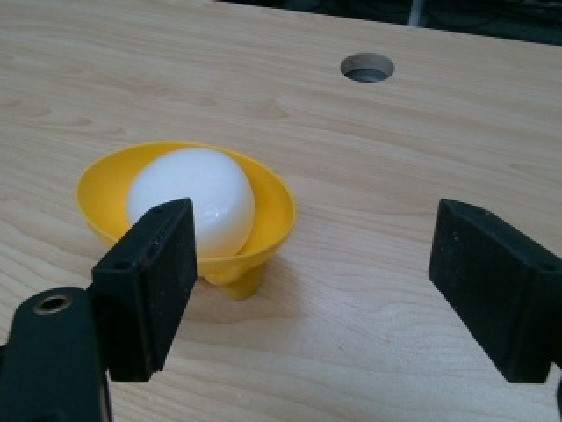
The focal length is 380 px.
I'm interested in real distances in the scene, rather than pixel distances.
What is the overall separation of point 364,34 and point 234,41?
5.39 inches

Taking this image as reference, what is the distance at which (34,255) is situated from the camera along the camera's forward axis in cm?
25.5

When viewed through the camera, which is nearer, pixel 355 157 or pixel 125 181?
pixel 125 181

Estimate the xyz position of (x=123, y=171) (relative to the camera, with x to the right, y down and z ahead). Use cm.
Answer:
(-9.4, -2.4, 22.9)

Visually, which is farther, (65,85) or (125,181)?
(65,85)

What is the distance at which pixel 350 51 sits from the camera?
0.377 metres

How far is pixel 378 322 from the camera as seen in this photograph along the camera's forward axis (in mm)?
210

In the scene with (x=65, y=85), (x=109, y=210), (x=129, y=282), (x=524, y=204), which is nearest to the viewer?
(x=129, y=282)

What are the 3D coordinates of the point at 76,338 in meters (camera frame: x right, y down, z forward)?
(-0.031, 0.019, 0.058)

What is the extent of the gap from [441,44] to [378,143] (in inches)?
6.24

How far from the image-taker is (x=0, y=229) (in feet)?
0.891

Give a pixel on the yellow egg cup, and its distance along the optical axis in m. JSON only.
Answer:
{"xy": [271, 206], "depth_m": 0.209}

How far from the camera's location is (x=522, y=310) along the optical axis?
0.071m

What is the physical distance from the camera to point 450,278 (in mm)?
93

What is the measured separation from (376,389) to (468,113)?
23.3cm

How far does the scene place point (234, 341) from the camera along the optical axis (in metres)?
0.209

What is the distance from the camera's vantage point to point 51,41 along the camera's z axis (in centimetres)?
43.5

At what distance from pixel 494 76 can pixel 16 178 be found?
0.413 metres
